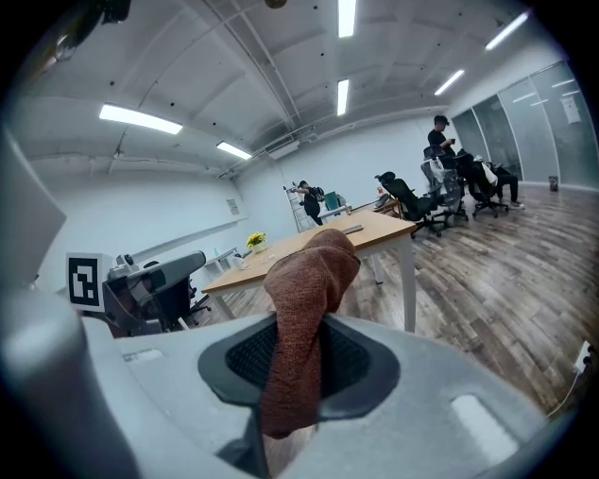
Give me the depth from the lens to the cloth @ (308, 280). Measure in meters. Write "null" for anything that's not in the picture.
0.10 m
